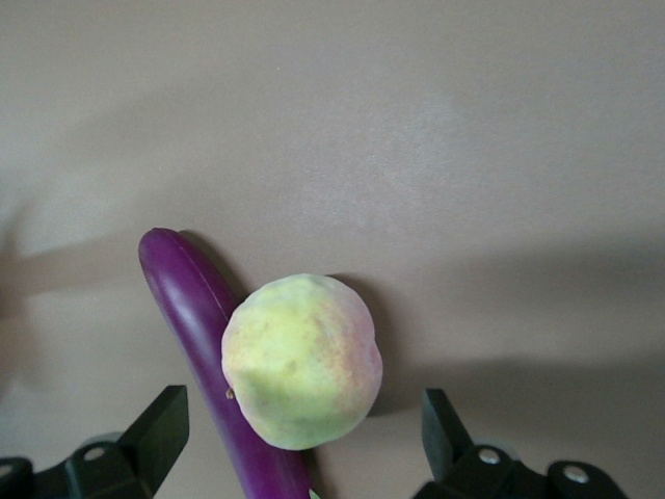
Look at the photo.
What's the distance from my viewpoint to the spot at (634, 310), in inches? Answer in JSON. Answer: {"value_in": 7}
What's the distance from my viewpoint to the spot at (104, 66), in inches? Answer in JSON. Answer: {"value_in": 11}
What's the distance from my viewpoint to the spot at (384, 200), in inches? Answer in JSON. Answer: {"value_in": 8}
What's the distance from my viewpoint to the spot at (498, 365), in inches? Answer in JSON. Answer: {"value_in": 8}
